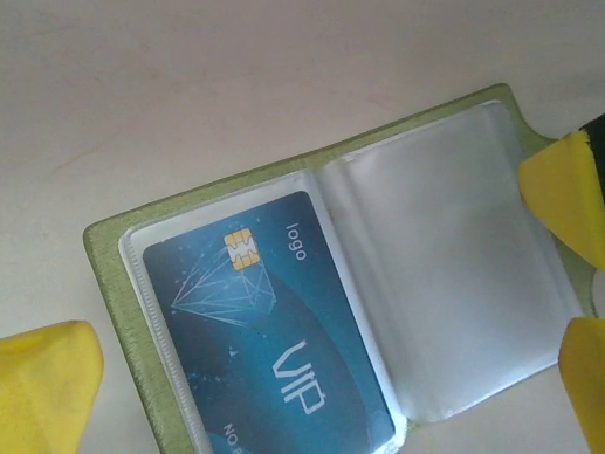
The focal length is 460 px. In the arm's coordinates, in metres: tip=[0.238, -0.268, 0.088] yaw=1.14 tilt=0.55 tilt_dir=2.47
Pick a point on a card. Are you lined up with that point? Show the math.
Card: pixel (239, 302)
Where the gripper would land: (303, 296)
Offset right in the picture ≈ -0.020 m
Offset up in the picture ≈ 0.000 m
Picture right, in the arm's axes = (cos(yaw), sin(yaw)) = (cos(1.14), sin(1.14)) = (0.418, 0.909)
Picture up, in the arm's axes = (-sin(yaw), cos(yaw)) = (-0.909, 0.418)
Move = offset right × picture right + offset up × picture up = -0.020 × (0.418, 0.909) + 0.000 × (-0.909, 0.418) = (-0.008, -0.018) m
Goal = tip + move = (0.238, -0.268) + (-0.008, -0.018) = (0.230, -0.286) m
Distance to move = √((-0.008)² + (-0.018)²) = 0.01970 m
Lined up (within 0.02 m)? 0.01970 < 0.02, so yes
